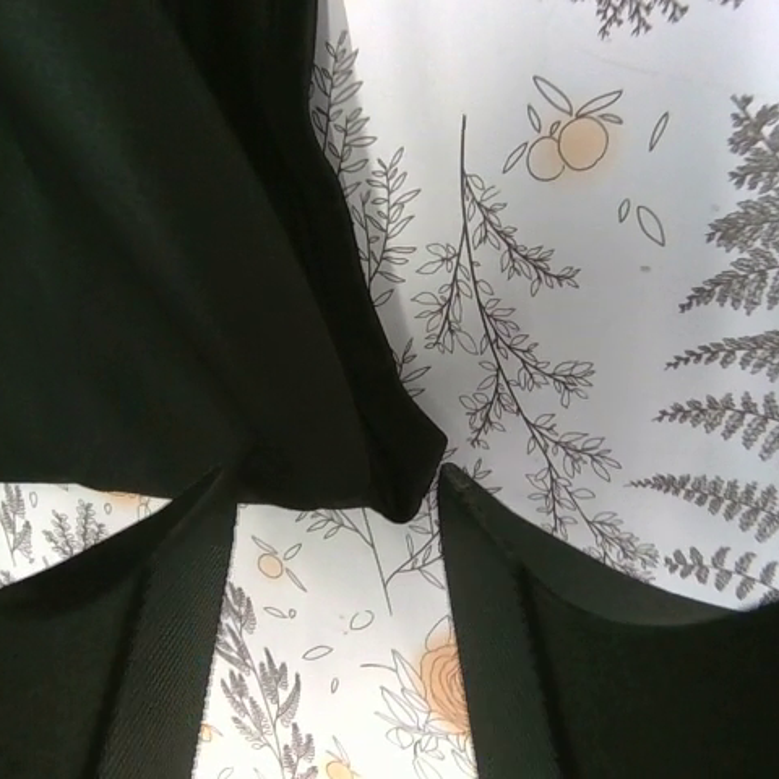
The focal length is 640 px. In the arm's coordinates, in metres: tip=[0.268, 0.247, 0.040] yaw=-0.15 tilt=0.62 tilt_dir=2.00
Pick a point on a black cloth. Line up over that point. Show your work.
Black cloth: at (93, 276)
Where the gripper would land: (354, 456)
Error right in the image ≈ -0.075 m
Error up in the image ≈ 0.040 m
Image right, in the arm's axes = (cos(yaw), sin(yaw)) = (cos(-0.15), sin(-0.15)) = (0.989, -0.149)
Image up, in the arm's axes = (-sin(yaw), cos(yaw)) = (0.149, 0.989)
Move = error right × image right + error up × image up = -0.075 × (0.989, -0.149) + 0.040 × (0.149, 0.989) = (-0.068, 0.051) m
Goal = tip + move = (0.268, 0.247) + (-0.068, 0.051) = (0.200, 0.298) m
Distance to move = √((-0.068)² + 0.051²) = 0.085 m
Lined up to begin with (within 0.02 m)? 0.085 ≥ 0.02, so no
